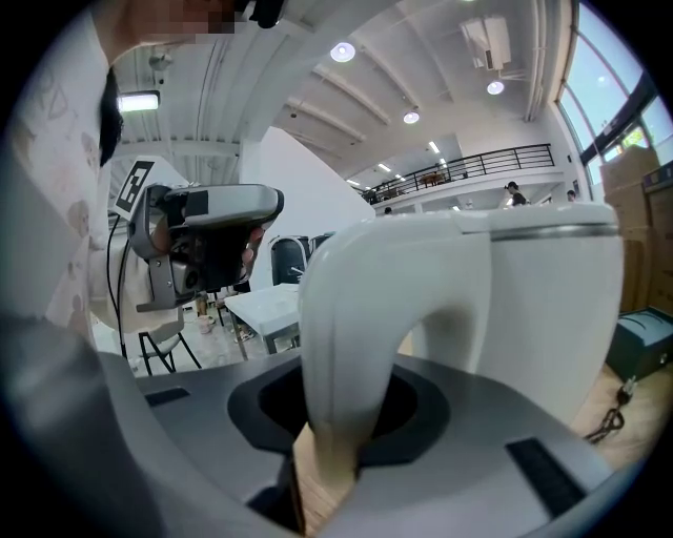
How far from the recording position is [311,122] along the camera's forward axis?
4323 mm

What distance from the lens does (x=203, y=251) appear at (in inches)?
4.64

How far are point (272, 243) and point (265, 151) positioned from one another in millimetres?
1752

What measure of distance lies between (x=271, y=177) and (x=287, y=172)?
0.388m

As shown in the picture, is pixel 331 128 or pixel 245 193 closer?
pixel 245 193

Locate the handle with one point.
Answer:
(358, 316)

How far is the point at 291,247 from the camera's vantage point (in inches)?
86.89

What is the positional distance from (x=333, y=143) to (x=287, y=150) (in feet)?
13.631

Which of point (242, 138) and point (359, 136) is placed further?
point (359, 136)

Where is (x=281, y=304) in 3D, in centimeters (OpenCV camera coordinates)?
(-26.9, 17.0, 70.6)

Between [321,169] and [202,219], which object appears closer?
[202,219]

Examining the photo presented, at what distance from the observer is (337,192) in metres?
3.531

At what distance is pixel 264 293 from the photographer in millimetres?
960

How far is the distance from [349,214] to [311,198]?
1154 millimetres

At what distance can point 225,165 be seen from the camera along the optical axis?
213.1cm

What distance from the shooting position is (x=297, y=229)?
2590mm

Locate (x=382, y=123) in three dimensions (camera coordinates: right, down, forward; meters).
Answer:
(1.633, -5.477, 4.667)

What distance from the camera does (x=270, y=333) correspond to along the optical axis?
0.519 metres
